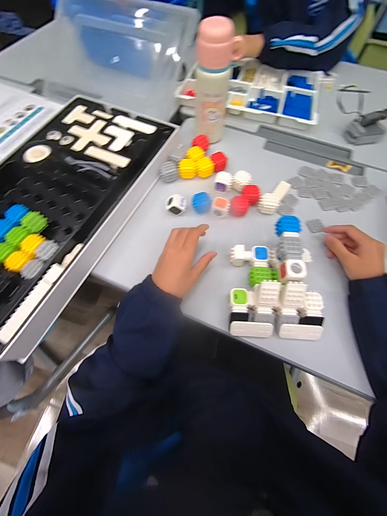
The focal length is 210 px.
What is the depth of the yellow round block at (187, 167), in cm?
49.1
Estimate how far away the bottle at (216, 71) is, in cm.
45.8
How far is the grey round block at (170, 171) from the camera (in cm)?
48.1
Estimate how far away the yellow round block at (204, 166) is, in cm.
49.2
